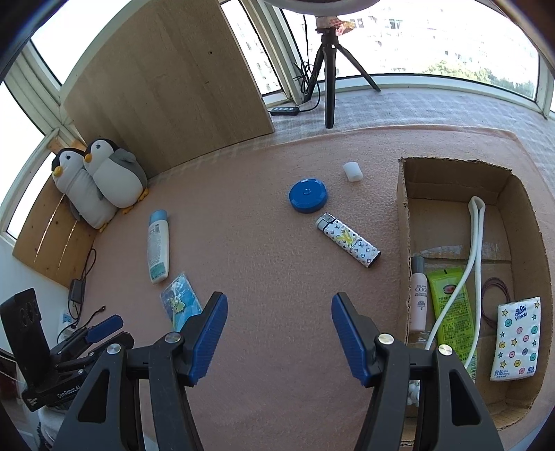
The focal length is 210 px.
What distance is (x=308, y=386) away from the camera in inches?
6.91

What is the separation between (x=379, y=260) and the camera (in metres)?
0.212

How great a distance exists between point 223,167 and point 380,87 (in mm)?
412

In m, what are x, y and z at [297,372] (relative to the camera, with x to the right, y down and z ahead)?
(0.019, 0.133, 0.187)

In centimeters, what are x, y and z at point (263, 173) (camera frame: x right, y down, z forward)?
(-2.4, -11.1, 34.0)

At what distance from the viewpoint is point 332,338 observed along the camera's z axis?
0.193m

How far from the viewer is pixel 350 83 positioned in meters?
0.387

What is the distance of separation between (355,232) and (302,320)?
11.5 centimetres

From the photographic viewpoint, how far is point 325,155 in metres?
0.312

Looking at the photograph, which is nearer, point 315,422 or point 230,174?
point 315,422

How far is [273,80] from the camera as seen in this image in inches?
16.50

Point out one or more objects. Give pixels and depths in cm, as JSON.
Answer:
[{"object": "small bottle", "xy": [418, 295], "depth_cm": 16.0}, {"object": "box", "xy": [457, 222], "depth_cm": 18.6}]

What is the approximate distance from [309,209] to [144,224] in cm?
36.9

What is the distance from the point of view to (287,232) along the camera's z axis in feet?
0.884

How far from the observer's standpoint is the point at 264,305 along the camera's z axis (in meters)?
0.235

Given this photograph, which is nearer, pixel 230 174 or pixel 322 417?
pixel 322 417

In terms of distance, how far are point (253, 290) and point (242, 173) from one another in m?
0.213

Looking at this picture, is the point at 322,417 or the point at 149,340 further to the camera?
the point at 149,340
